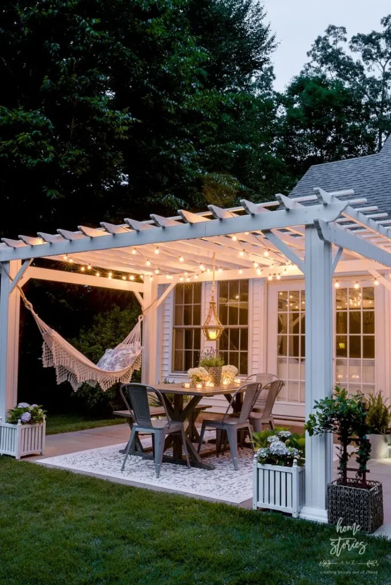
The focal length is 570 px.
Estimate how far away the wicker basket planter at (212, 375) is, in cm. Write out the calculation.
Edge pixels: (214, 366), (214, 386)
True span ≈ 22.5 cm
Span in pixels = 386 - 366 = 20 px
Depth = focal length × true span / span in pixels = 570 × 22.5 / 20 = 641.2 cm
